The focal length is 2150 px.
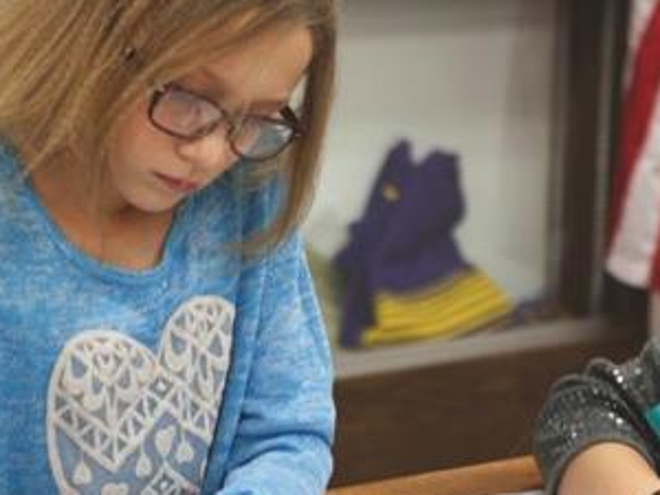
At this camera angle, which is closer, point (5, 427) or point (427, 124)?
point (5, 427)

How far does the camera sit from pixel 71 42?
1.66m

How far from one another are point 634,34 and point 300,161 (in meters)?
2.14

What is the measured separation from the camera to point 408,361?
12.6 feet

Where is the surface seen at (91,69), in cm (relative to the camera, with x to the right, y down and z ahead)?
(-18, -13, 165)

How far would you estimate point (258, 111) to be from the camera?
1.66 meters

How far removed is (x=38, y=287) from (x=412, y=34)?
2.28m

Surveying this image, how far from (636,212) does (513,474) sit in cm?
206

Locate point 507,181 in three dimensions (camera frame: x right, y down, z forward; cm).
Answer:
(34, -13, 409)

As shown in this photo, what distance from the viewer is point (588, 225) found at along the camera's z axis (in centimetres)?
414

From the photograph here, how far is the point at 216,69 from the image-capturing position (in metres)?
1.64

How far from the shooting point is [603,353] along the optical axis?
4145mm

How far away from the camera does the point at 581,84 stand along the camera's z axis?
410cm

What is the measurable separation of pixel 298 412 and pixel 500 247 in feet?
7.58

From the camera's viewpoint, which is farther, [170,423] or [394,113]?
[394,113]

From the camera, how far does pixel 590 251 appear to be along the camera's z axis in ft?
13.6

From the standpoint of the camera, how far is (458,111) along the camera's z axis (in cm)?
400

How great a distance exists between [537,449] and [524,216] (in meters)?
2.33

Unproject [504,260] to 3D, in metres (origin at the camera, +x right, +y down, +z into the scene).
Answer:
(0.33, 0.03, 4.10)

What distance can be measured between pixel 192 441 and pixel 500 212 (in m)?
2.34

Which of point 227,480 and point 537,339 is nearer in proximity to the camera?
point 227,480
